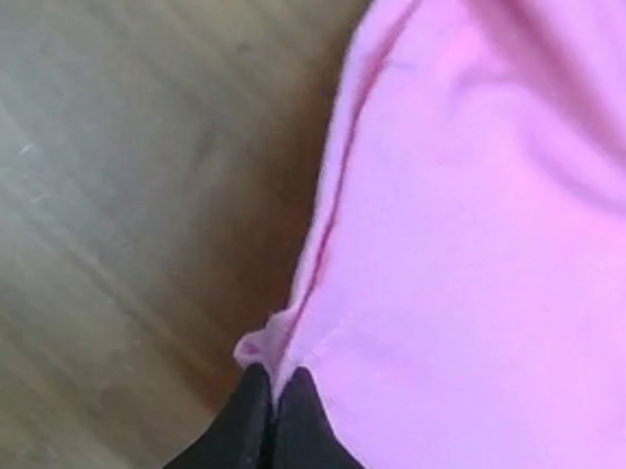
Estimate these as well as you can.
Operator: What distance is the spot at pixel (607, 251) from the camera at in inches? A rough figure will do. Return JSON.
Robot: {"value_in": 10}
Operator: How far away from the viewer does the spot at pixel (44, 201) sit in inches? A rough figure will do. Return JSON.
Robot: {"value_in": 8}
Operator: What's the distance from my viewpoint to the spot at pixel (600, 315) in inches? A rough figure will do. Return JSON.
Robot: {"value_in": 10}
